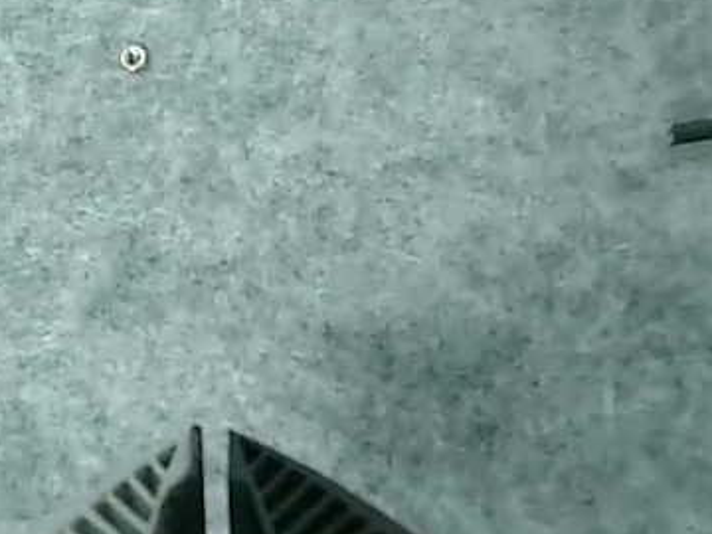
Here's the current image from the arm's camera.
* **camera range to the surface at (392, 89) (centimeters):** 18.2
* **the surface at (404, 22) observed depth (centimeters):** 18.4
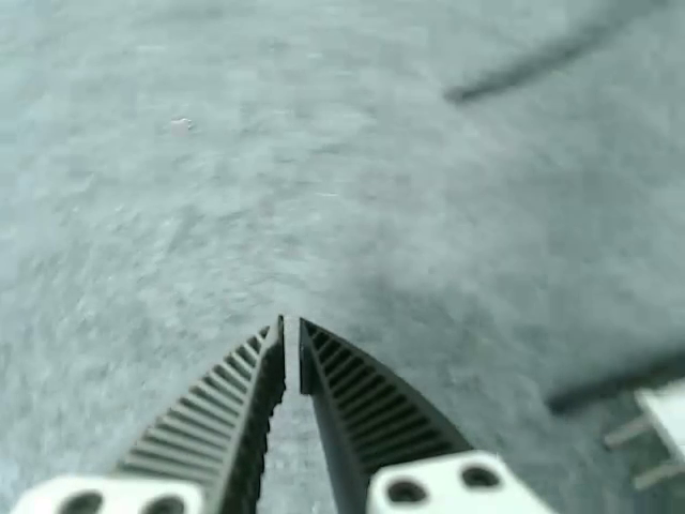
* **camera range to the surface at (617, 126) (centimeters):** 16.6
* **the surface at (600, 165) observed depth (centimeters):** 16.4
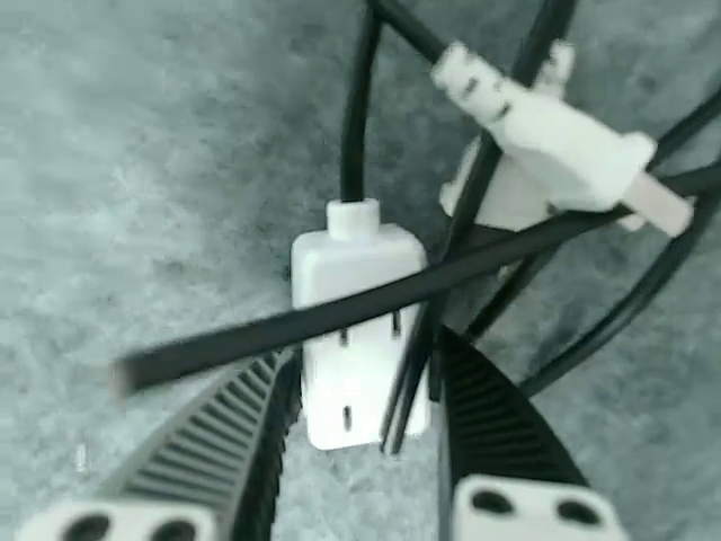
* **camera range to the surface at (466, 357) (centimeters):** 11.0
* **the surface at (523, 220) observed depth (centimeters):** 11.1
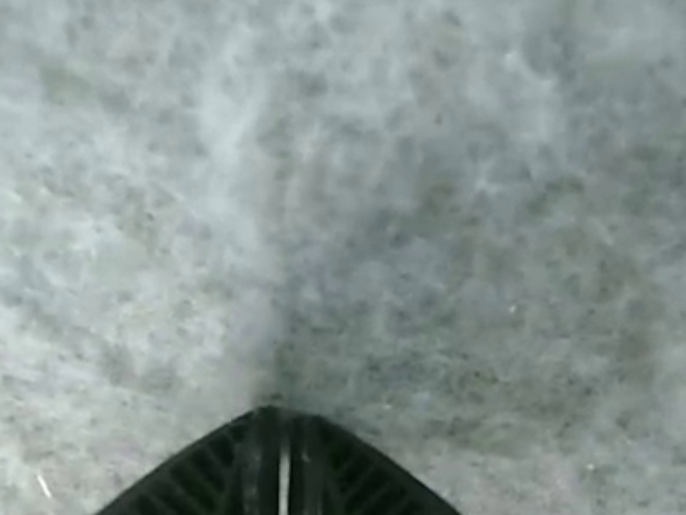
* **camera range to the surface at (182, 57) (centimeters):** 9.4
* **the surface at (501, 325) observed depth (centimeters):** 10.7
